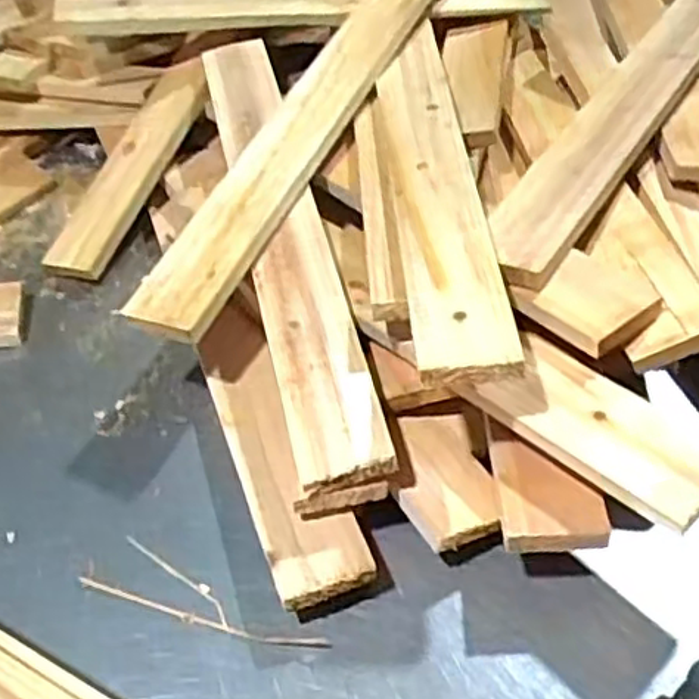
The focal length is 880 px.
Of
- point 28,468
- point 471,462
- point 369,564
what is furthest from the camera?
point 28,468

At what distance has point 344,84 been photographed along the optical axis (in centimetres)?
73.3

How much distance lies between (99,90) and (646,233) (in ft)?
1.832

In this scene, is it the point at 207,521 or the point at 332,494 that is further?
the point at 207,521

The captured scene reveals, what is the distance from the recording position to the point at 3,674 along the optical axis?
1.443 feet

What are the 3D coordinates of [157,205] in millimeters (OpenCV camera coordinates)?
(-176, -131, 806)

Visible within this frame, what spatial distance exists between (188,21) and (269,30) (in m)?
0.081

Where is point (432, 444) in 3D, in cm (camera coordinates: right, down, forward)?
(5.5, 6.3, 57.4)

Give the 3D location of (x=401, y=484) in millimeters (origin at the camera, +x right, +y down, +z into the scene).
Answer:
(33, 84, 545)

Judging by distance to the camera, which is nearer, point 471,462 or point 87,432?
point 471,462

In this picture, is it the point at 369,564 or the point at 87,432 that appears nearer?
the point at 369,564

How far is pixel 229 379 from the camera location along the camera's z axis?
641mm

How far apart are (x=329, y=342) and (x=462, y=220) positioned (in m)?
0.119

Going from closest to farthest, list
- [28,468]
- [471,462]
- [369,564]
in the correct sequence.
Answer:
[369,564], [471,462], [28,468]

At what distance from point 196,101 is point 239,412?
0.343 metres

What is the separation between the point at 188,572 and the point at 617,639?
267 mm

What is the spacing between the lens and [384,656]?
1.684 feet

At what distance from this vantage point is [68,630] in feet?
1.771

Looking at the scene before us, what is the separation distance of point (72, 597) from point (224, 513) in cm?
10.9

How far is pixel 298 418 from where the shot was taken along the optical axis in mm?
537

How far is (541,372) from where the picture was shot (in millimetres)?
541

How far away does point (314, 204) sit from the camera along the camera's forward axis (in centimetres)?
68.1

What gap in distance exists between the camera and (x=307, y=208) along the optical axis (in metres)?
0.672
